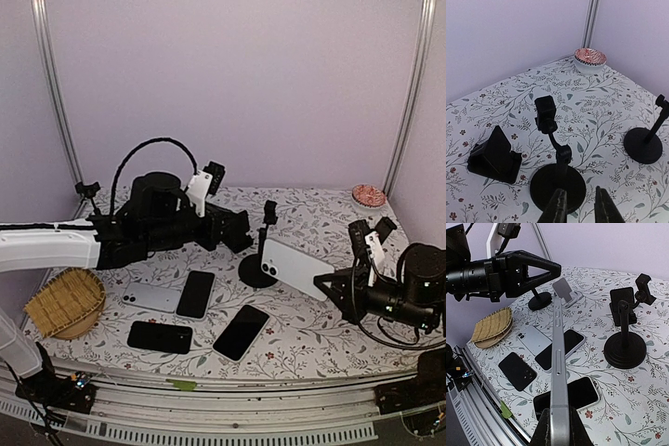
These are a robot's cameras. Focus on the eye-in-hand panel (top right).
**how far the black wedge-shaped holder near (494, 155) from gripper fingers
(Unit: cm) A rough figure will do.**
24 cm, roughly.

